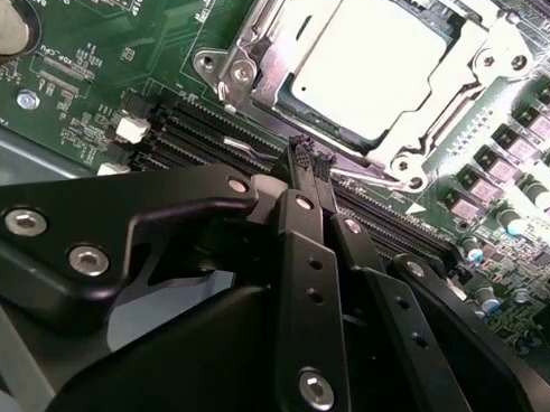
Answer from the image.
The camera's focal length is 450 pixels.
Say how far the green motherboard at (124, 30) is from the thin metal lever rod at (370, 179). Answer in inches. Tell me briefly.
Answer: Around 4.2in.
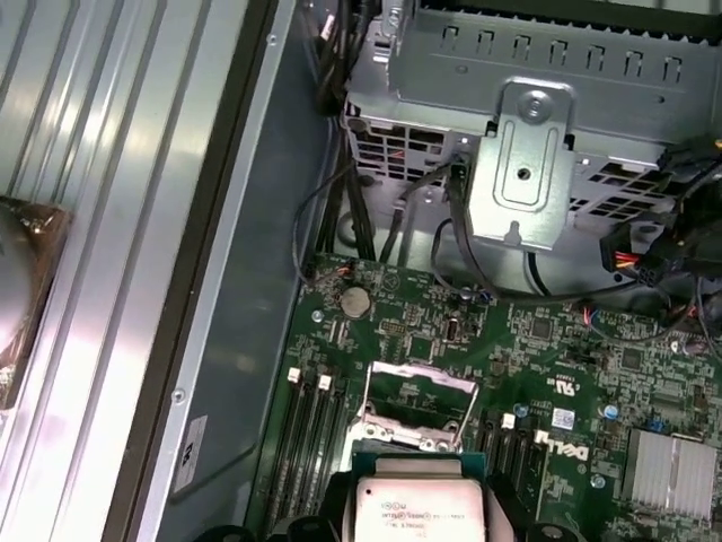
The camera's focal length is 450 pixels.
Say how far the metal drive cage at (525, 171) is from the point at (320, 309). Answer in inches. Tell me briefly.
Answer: Around 6.0in.
